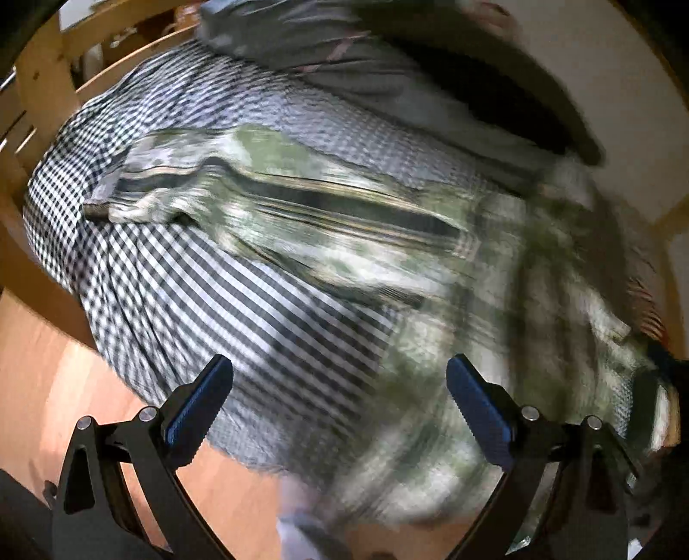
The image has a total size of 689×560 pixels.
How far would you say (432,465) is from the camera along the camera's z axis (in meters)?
0.211

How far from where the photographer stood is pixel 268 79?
33.7 cm

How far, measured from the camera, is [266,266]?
241 millimetres

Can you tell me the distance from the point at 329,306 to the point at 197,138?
0.260m

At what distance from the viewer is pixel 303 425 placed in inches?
8.58

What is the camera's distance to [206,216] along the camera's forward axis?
0.230 m

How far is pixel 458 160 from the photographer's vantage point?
0.381 m

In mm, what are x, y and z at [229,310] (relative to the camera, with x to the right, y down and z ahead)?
(-100, 20, 223)

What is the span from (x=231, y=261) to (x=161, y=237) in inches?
3.37

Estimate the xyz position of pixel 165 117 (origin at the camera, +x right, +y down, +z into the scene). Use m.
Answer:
(-0.260, -0.254, 0.265)

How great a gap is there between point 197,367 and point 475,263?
320 millimetres

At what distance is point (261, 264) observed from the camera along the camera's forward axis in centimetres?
24.0

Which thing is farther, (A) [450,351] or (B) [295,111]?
(B) [295,111]

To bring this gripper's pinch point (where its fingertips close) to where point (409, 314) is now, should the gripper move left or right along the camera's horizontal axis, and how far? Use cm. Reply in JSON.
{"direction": "right", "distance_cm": 6.5}

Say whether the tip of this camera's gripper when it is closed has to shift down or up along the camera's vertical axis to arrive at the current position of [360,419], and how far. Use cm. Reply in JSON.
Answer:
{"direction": "down", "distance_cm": 8.4}

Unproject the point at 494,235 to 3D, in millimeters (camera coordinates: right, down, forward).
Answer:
(214, -74, 318)

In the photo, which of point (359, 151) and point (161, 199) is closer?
point (161, 199)

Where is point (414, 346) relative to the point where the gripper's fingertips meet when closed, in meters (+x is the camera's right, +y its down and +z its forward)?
(0.067, 0.018, 0.101)

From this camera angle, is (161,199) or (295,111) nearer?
(161,199)

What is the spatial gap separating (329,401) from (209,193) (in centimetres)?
23.2

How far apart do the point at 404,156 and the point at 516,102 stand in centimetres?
25.2

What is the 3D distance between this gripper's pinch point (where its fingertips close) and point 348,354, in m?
0.109

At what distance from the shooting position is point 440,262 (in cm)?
27.6

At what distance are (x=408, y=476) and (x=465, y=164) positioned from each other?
46.0cm

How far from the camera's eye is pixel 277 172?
0.263 metres
